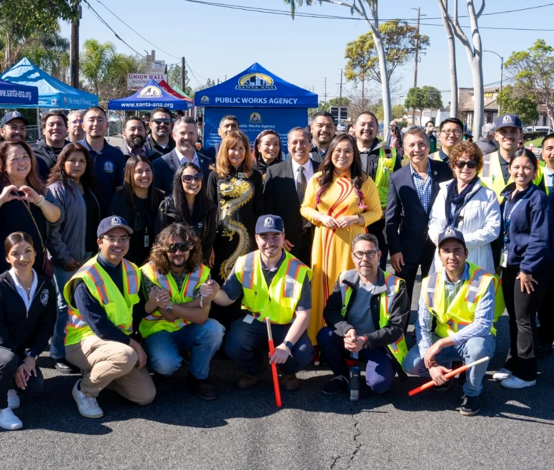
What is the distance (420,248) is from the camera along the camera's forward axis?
5428 millimetres

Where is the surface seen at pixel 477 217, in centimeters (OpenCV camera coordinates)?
(146, -13, 484)

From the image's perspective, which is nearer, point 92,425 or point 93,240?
point 92,425

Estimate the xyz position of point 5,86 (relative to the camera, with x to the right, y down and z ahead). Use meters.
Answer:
(-4.44, -2.42, 10.40)

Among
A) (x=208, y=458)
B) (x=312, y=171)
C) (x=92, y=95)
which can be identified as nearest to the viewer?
(x=208, y=458)

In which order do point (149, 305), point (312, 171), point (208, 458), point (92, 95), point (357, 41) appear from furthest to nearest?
point (357, 41) → point (92, 95) → point (312, 171) → point (149, 305) → point (208, 458)

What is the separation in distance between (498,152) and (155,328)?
11.0 ft

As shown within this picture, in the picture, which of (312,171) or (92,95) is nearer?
(312,171)

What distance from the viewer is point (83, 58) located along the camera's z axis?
145 ft

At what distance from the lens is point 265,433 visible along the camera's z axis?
403cm

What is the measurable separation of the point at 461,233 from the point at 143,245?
241 centimetres

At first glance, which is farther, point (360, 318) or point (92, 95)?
point (92, 95)

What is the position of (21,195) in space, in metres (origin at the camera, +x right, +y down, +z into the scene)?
(-1.69, -0.26, 4.26)

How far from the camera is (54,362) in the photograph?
16.6 ft

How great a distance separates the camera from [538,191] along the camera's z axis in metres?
4.77

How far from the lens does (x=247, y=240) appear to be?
5.24m

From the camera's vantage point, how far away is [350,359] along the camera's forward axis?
15.4 ft

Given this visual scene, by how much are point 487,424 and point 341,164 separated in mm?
2099

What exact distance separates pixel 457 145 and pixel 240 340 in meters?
2.18

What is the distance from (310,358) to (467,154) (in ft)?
6.20

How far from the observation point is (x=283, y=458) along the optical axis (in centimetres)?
372

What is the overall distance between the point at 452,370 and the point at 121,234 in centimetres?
238

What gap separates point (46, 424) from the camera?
159 inches
